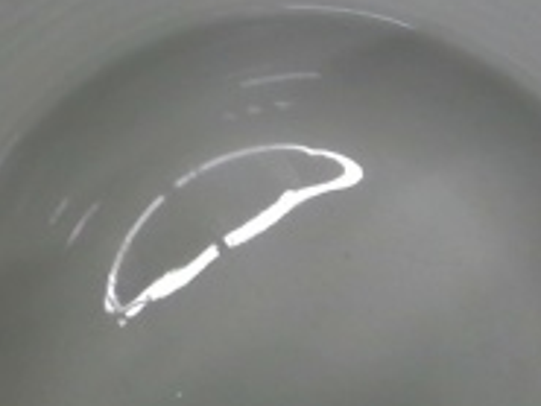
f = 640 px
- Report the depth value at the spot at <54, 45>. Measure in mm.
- 129 millimeters
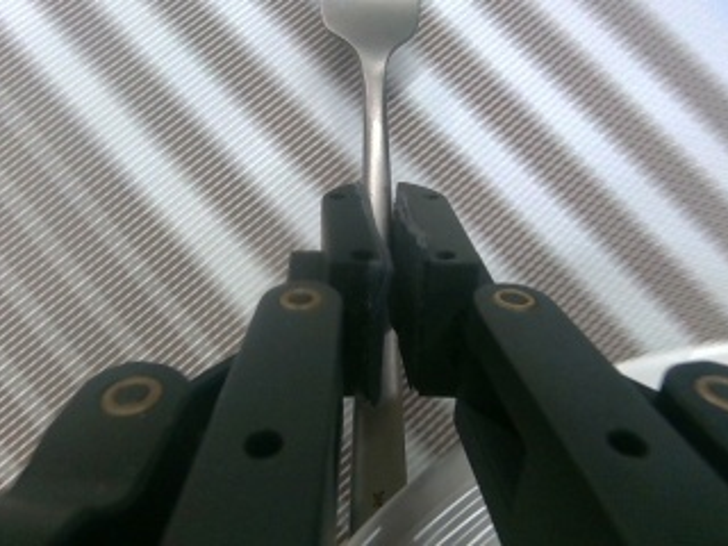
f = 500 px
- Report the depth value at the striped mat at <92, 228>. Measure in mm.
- 120 millimeters
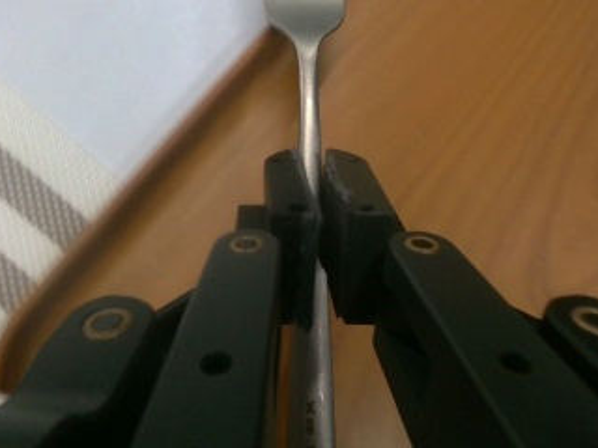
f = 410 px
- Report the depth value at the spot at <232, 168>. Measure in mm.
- 123 millimeters
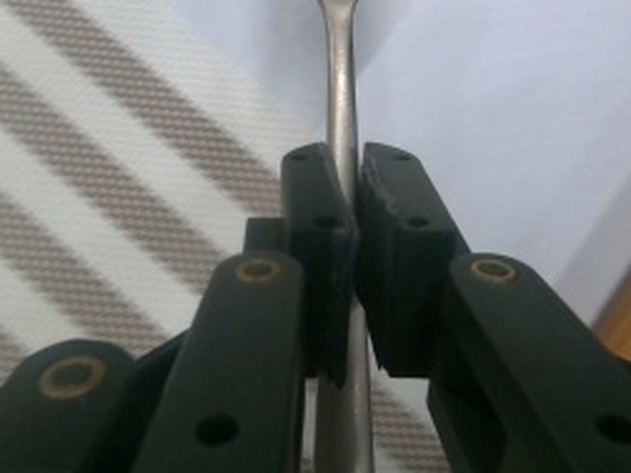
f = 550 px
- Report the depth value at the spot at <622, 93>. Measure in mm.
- 145 millimeters
